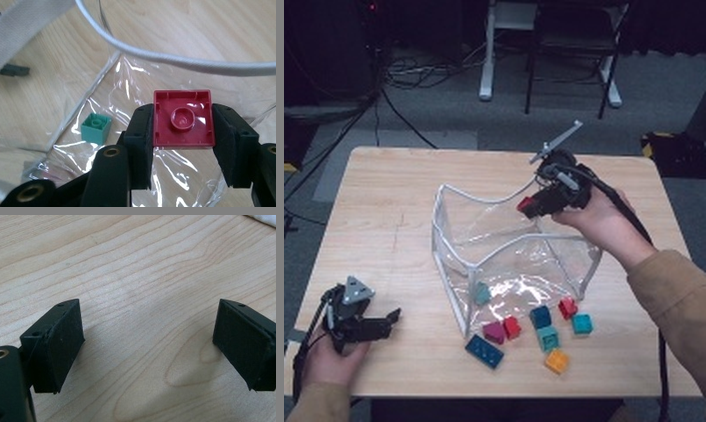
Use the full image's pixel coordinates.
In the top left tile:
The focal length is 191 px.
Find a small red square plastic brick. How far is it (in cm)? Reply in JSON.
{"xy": [183, 118], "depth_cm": 10.4}
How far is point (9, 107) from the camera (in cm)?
30.0
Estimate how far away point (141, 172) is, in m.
0.075
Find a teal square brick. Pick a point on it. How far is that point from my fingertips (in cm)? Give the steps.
Where the fingertips would meet: at (181, 119), depth: about 11.2 cm
Teal square brick: at (95, 127), depth: about 26.4 cm
Ahead = object depth - fingertip depth = 26.4 - 11.2 = 15.2 cm
Right of the fingertips: about -10.7 cm
Down from the fingertips: about 2.2 cm
Total distance = sqrt(ahead^2 + right^2 + down^2) = sqrt(15.2^2 + (-10.7)^2 + 2.2^2) = 18.7 cm
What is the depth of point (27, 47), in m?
0.326
